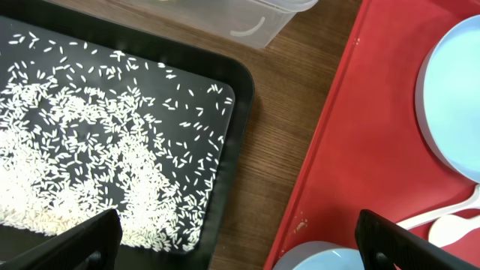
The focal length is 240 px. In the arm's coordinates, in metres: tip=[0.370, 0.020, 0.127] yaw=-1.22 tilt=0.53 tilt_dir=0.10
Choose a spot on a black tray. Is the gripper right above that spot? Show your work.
Black tray: pixel (40, 13)
Spot straight below the gripper: (218, 181)
Offset right in the picture ≈ -0.146 m
Offset up in the picture ≈ 0.136 m
Picture right, in the arm's axes = (cos(yaw), sin(yaw)) = (cos(-1.22), sin(-1.22)) = (0.344, -0.939)
Picture up, in the arm's axes = (-sin(yaw), cos(yaw)) = (0.939, 0.344)
Move = offset right * picture right + offset up * picture up = -0.146 * (0.344, -0.939) + 0.136 * (0.939, 0.344) = (0.077, 0.184) m
Goal = tip + move = (0.370, 0.020) + (0.077, 0.184) = (0.447, 0.204) m
Length of the move = sqrt(0.077^2 + 0.184^2) = 0.199 m
Lined up (within 0.02 m)? 0.199 >= 0.02, so no
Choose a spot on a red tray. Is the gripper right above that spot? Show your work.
Red tray: pixel (372, 169)
Spot straight below the gripper: (218, 181)
Offset right in the picture ≈ 0.161 m
Offset up in the picture ≈ 0.010 m
Picture right, in the arm's axes = (cos(yaw), sin(yaw)) = (cos(-1.22), sin(-1.22)) = (0.344, -0.939)
Picture up, in the arm's axes = (-sin(yaw), cos(yaw)) = (0.939, 0.344)
Move = offset right * picture right + offset up * picture up = 0.161 * (0.344, -0.939) + 0.010 * (0.939, 0.344) = (0.065, -0.148) m
Goal = tip + move = (0.370, 0.020) + (0.065, -0.148) = (0.435, -0.128) m
Length of the move = sqrt(0.065^2 + (-0.148)^2) = 0.162 m
Lined up (within 0.02 m)? 0.162 >= 0.02, so no
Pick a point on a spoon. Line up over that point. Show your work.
Spoon: pixel (451, 228)
Spot straight below the gripper: (218, 181)
Offset right in the picture ≈ 0.247 m
Offset up in the picture ≈ -0.052 m
Picture right, in the arm's axes = (cos(yaw), sin(yaw)) = (cos(-1.22), sin(-1.22)) = (0.344, -0.939)
Picture up, in the arm's axes = (-sin(yaw), cos(yaw)) = (0.939, 0.344)
Move = offset right * picture right + offset up * picture up = 0.247 * (0.344, -0.939) + (-0.052) * (0.939, 0.344) = (0.036, -0.250) m
Goal = tip + move = (0.370, 0.020) + (0.036, -0.250) = (0.406, -0.230) m
Length of the move = sqrt(0.036^2 + (-0.250)^2) = 0.253 m
Lined up already (within 0.02 m)? 0.253 >= 0.02, so no
